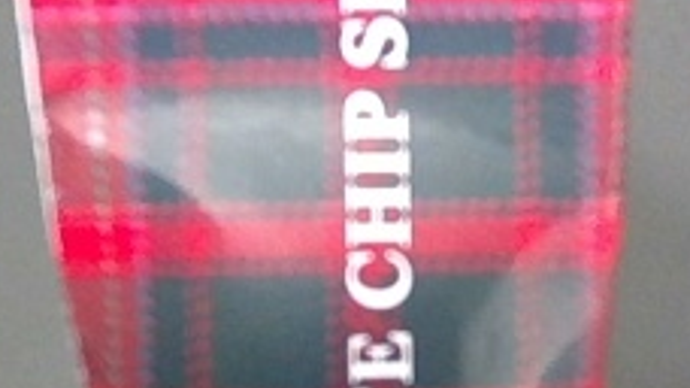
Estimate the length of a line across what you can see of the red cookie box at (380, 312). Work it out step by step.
Physical size ~ 3.8 cm
Endpoints: (71, 312), (609, 312)
Apparent size = 609 - 71 = 538 px
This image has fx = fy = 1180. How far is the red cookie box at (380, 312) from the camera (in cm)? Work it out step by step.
Depth = focal length * physical size / apparent size = 1180 * 3.8 / 538 = 8.3 cm
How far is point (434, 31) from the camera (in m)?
0.078
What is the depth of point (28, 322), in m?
0.433
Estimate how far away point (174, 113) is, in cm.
7.7
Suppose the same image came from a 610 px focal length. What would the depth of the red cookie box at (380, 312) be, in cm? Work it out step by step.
Depth = focal length * physical size / apparent size = 610 * 3.8 / 538 = 4.3 cm
